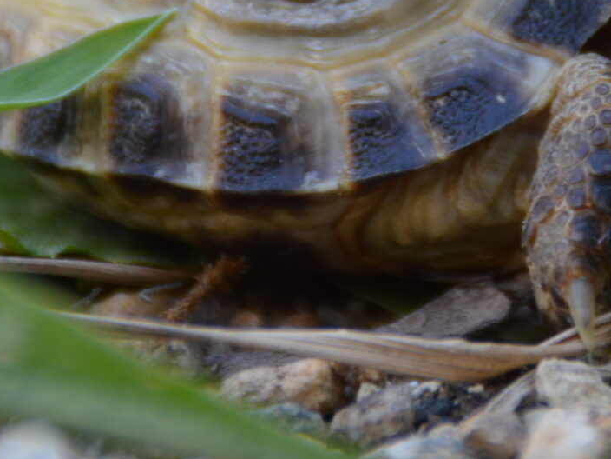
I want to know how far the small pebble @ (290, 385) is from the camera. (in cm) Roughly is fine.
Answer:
About 18 centimeters
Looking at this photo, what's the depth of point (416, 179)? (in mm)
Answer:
About 210 millimeters
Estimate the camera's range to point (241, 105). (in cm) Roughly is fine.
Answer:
About 21 centimeters
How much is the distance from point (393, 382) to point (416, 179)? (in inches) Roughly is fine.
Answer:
About 1 inch
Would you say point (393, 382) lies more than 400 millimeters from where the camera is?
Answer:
Nope
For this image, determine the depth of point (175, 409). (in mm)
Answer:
About 143 millimeters
